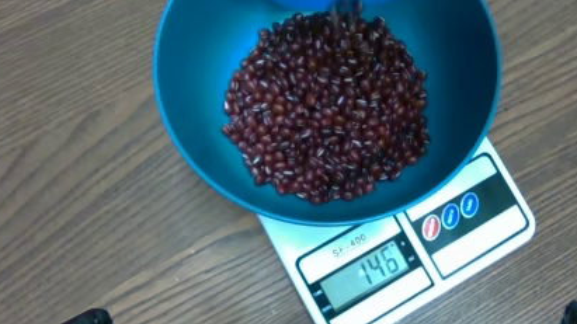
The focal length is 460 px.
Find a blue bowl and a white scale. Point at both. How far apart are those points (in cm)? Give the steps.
Blue bowl: at (216, 14), depth ≈ 25.6 cm
White scale: at (369, 270), depth ≈ 27.8 cm
Offset in the image plane ≈ 17.2 cm
Depth offset = 27.8 - 25.6 = 2.2 cm
Total distance = sqrt(offset in the image plane^2 + depth offset^2) = sqrt(17.2^2 + 2.2^2) = 17.3 cm
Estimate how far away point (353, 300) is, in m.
0.274
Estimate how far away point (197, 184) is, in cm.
30.6
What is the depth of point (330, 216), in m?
0.245
